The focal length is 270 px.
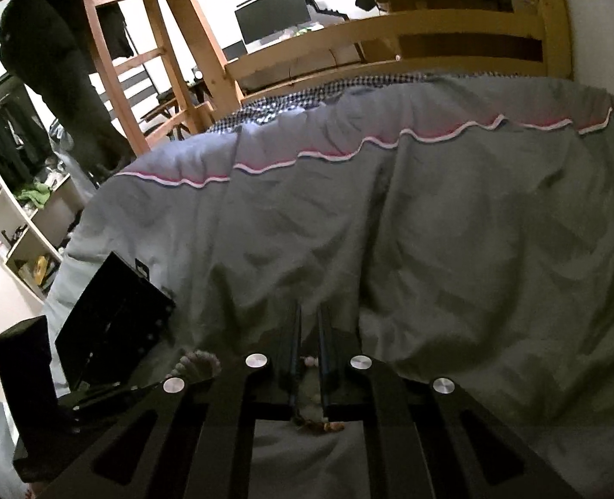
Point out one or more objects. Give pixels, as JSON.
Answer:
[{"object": "pink bracelet", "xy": [317, 425]}]

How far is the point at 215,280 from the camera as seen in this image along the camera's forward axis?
0.237 m

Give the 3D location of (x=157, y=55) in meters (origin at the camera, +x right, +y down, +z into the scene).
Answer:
(-0.504, -0.647, 0.610)

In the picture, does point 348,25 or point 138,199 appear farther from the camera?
point 348,25

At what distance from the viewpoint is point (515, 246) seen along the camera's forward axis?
0.166 m

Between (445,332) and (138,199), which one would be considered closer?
(445,332)

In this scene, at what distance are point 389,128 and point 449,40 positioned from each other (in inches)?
21.32

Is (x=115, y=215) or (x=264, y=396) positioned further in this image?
(x=115, y=215)

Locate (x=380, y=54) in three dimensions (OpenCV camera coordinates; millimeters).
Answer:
(458, -1220, 1300)

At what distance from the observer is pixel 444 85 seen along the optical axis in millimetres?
349

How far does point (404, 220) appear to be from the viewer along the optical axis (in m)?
0.229

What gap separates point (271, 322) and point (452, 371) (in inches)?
5.81

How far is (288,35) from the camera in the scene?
1371 mm

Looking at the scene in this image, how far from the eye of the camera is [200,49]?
0.645m

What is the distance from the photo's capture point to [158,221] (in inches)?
15.56

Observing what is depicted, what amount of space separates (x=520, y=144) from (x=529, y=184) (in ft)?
0.246

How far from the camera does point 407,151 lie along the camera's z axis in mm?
281

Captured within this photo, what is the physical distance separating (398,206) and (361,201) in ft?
0.118
